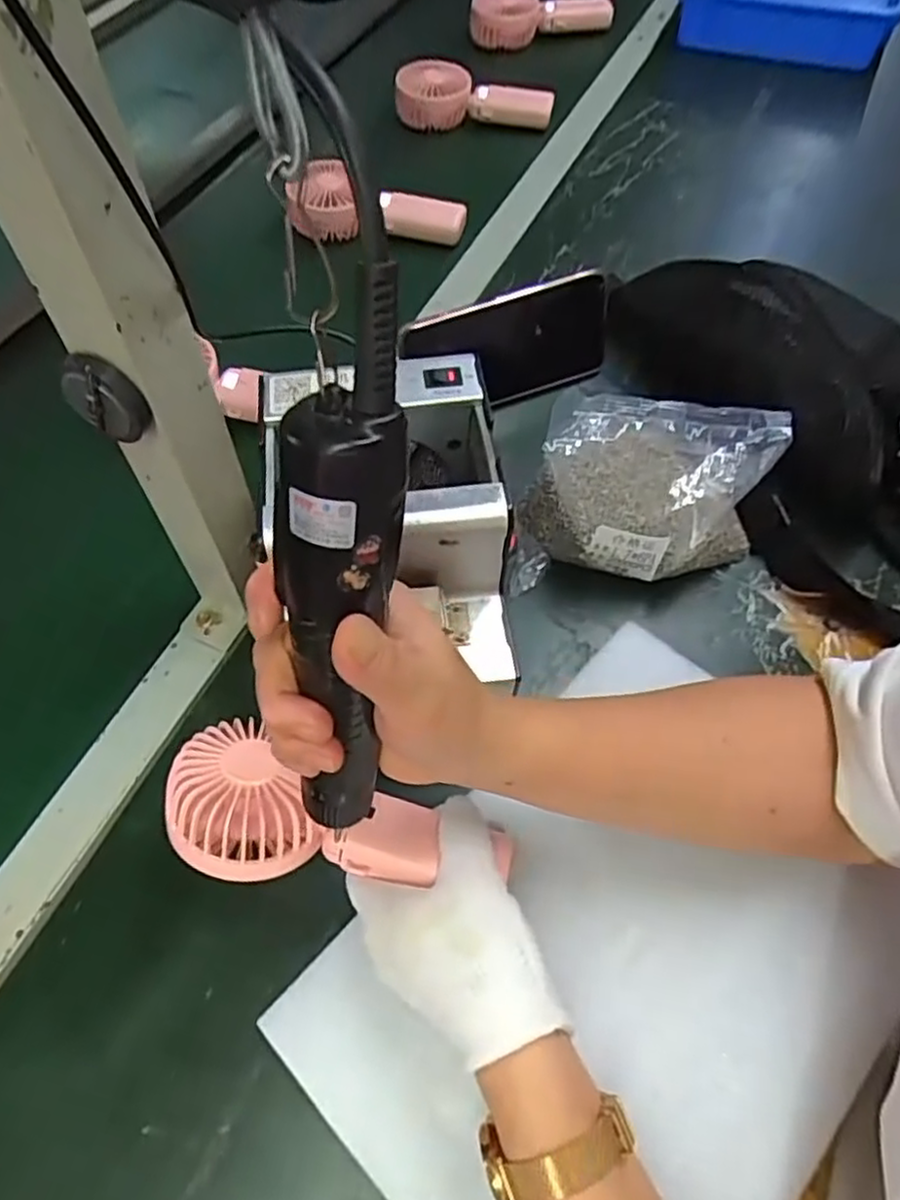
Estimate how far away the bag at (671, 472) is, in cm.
47.2
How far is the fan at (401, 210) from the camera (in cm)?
73.1
